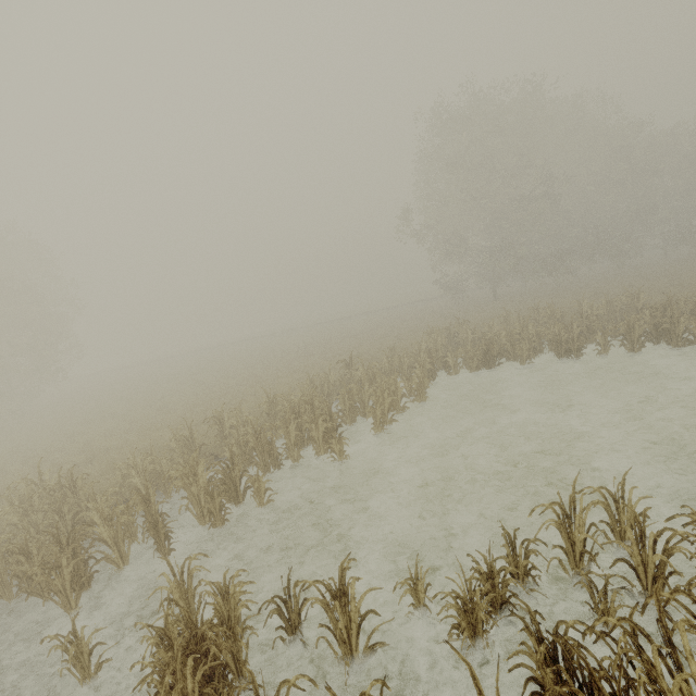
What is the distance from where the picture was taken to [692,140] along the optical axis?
29.2 meters

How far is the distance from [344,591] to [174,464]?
7.21 meters

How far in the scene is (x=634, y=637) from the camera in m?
3.12

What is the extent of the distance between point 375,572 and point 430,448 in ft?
15.6

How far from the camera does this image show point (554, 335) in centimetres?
1473

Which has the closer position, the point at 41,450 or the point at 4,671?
the point at 4,671

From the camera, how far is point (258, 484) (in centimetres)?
859

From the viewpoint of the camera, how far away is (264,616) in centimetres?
615

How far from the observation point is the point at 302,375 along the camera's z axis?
20188 mm

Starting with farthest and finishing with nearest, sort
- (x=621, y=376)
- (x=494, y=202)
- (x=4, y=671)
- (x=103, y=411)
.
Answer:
(x=494, y=202), (x=103, y=411), (x=621, y=376), (x=4, y=671)

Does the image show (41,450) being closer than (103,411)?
Yes

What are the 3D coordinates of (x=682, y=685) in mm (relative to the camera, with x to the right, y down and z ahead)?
(2731, 2757, 2842)

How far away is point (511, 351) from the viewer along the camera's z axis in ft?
51.2

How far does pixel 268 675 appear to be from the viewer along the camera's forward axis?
518 centimetres

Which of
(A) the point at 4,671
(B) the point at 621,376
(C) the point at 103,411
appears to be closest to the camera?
(A) the point at 4,671

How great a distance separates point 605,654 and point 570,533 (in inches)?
56.1

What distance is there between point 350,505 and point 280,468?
2.77m

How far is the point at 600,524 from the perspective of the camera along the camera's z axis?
21.8ft

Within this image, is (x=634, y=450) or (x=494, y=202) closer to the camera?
(x=634, y=450)

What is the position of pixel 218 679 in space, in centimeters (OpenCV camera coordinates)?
(-170, 433, 455)
